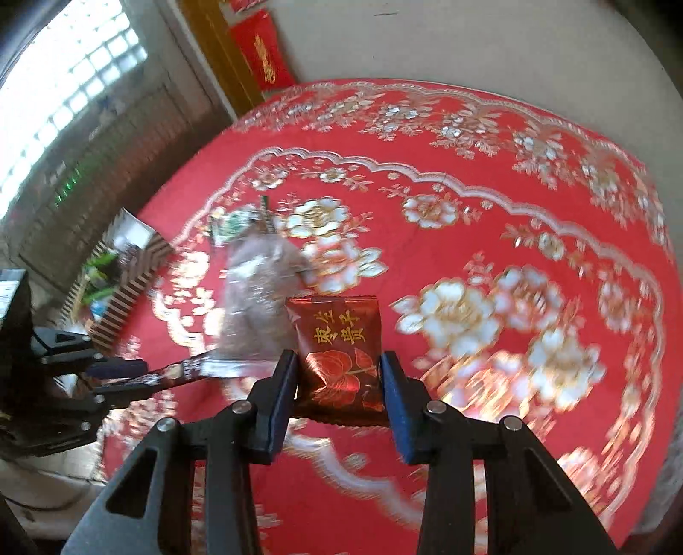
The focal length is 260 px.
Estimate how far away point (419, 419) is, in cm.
7.2
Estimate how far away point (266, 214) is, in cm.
27.2
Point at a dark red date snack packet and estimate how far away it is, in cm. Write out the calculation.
Pixel: (337, 330)
Edges: (299, 364), (379, 359)
Apparent size = sqrt((379 - 299)^2 + (364 - 359)^2) = 80 px
True size: about 3.4 cm
Depth = focal length * true size / apparent size = 260 * 3.4 / 80 = 11.1 cm
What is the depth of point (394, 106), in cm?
34.6
